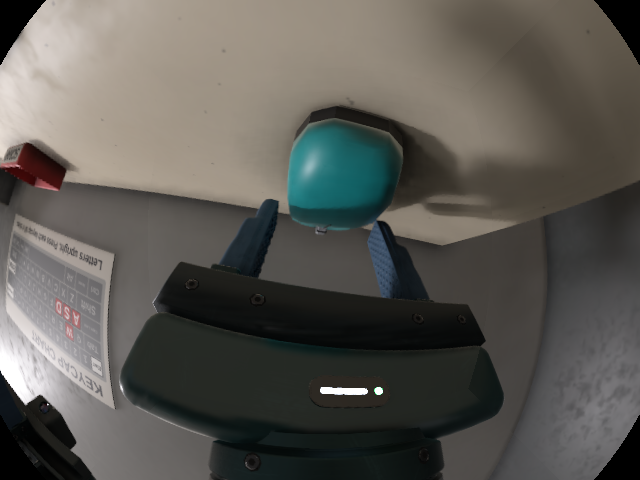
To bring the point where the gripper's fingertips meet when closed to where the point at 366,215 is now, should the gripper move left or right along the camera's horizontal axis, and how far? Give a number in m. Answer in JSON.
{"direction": "right", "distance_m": 0.019}

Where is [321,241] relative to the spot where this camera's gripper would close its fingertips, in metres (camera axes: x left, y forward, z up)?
(0.002, 0.099, -0.014)

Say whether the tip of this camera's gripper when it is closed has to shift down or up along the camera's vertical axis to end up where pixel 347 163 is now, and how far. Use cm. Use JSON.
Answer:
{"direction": "up", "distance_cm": 1.7}

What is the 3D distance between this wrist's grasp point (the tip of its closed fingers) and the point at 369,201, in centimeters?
5.9

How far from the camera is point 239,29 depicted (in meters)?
0.046

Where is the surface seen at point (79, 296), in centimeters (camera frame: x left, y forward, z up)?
(34.9, 17.1, -8.2)

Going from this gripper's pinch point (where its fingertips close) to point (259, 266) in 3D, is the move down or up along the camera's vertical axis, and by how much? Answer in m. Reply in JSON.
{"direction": "down", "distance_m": 0.025}

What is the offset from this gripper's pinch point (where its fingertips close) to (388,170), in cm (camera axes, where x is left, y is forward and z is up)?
(-2.4, -6.7, 1.6)

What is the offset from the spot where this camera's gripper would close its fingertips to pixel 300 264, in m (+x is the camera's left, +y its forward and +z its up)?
(0.026, 0.090, -0.040)

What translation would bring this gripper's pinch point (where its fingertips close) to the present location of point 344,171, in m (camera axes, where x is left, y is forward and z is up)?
(-0.006, -0.069, 0.015)

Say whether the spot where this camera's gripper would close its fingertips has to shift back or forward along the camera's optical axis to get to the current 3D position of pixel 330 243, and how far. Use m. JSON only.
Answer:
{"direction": "forward", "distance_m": 0.101}

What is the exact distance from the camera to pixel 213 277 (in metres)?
0.061

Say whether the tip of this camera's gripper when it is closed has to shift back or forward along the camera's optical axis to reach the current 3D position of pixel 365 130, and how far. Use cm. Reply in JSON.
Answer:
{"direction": "back", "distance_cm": 7.1}

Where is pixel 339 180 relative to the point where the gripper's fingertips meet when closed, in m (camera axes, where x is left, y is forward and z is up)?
(-0.004, -0.065, 0.012)

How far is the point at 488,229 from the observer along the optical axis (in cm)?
18.5

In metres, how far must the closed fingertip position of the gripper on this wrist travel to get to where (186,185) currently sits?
0.154

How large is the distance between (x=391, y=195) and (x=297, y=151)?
4.7 centimetres

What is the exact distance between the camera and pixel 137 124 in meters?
0.093

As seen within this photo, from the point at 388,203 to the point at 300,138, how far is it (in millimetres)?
51

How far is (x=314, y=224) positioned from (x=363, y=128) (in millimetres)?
74
